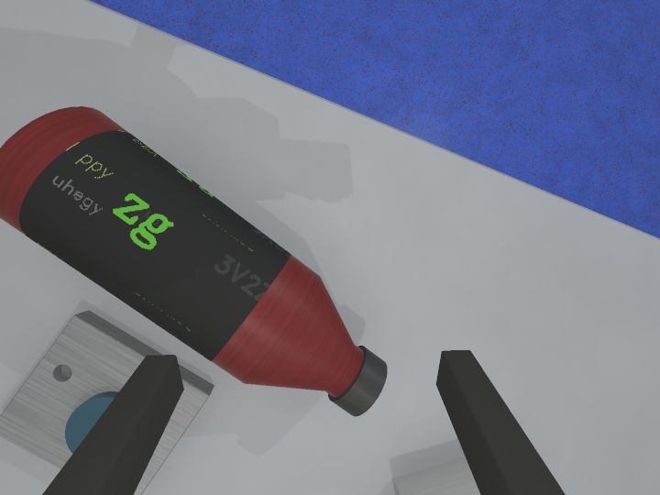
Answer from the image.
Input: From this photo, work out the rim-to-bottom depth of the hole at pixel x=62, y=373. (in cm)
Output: 0.6 cm
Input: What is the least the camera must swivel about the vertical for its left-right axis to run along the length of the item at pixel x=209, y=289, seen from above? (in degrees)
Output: 37 deg
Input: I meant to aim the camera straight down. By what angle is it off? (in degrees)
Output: 8 deg
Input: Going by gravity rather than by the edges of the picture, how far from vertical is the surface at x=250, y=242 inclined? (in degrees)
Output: 37 deg
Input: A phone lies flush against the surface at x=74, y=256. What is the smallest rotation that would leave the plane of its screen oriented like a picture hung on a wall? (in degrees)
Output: 48 deg
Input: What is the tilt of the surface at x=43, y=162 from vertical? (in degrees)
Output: 82 deg
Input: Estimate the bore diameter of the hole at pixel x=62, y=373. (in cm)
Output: 0.8 cm
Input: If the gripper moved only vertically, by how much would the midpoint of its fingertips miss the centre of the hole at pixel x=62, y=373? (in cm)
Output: 11.6 cm
